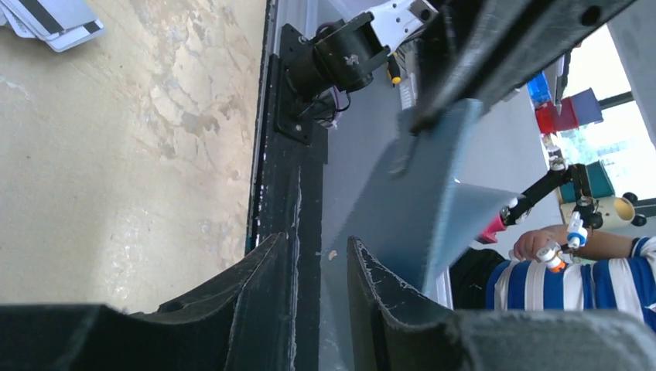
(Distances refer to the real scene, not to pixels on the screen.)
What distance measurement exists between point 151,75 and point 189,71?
1.87 inches

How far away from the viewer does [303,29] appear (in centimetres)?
57.9

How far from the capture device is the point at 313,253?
0.461 meters

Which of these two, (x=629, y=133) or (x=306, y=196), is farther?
(x=629, y=133)

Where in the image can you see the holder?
(433, 193)

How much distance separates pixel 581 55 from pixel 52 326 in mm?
3360

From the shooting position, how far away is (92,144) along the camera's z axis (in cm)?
28.6

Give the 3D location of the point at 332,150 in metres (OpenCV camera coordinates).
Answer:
(-0.002, -0.064, 0.557)

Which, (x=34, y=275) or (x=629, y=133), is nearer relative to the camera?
(x=34, y=275)

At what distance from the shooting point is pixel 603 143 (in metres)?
2.387

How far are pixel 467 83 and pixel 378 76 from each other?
67.0cm

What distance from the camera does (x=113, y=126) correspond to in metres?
0.302

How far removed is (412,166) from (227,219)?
0.280 m

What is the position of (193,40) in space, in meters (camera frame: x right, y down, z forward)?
(-0.169, -0.178, 0.396)

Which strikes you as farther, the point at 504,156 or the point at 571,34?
the point at 504,156

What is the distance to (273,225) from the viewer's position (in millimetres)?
422

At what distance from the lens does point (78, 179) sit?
27.2 centimetres

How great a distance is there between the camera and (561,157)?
2501 mm
